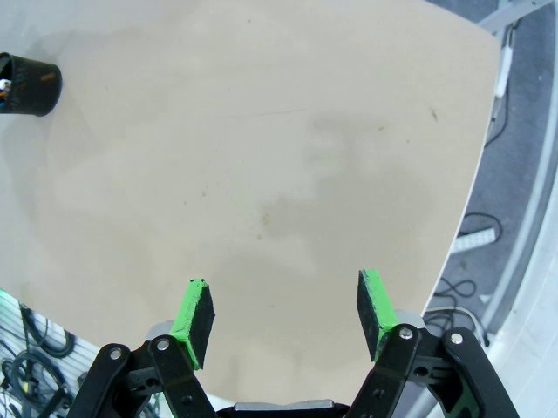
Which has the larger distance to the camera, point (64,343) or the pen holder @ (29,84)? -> Point (64,343) is more distant.
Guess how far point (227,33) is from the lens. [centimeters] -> I'd say 31.6 cm.
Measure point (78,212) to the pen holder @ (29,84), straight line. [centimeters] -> Straight line: 18.9 cm.
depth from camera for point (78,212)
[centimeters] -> 37.3 cm or so.
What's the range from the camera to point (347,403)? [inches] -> Somewhere near 15.7 in.
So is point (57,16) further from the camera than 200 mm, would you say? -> Yep
